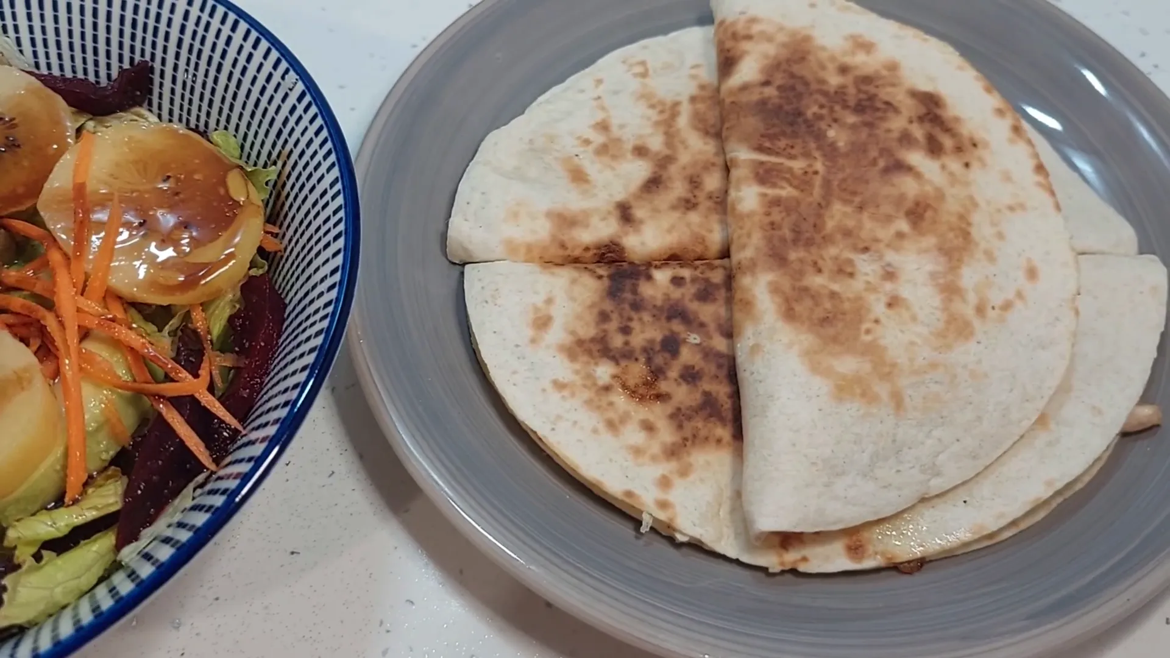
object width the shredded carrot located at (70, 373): 0.4 cm
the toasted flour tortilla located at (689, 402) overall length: 18.8 cm
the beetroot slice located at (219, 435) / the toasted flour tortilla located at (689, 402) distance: 14.5 cm
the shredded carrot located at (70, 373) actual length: 6.0 cm
